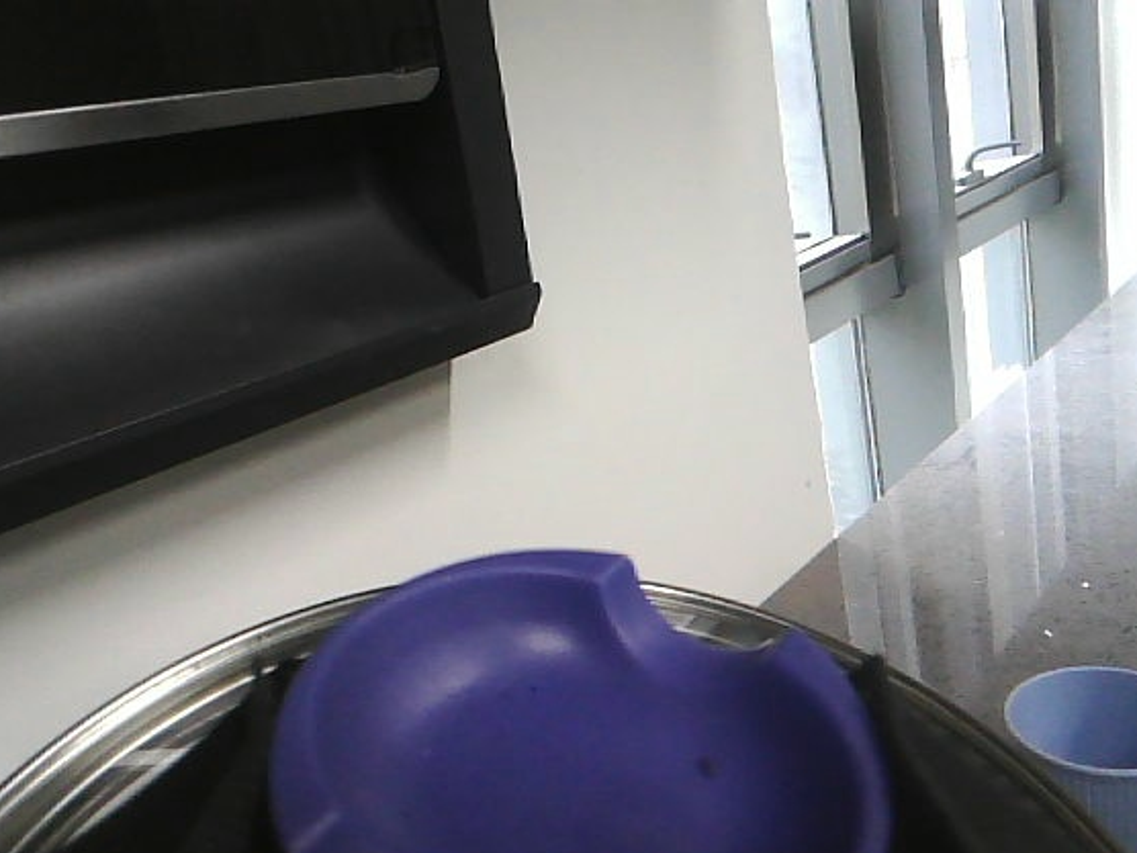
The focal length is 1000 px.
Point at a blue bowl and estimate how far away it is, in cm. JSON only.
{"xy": [534, 786], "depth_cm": 9.4}
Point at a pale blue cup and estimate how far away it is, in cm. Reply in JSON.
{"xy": [1121, 737], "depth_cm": 48.1}
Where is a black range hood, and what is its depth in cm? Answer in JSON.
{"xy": [217, 215], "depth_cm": 42.9}
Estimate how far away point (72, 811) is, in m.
0.161
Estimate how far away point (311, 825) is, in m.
0.083
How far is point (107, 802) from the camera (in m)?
0.163
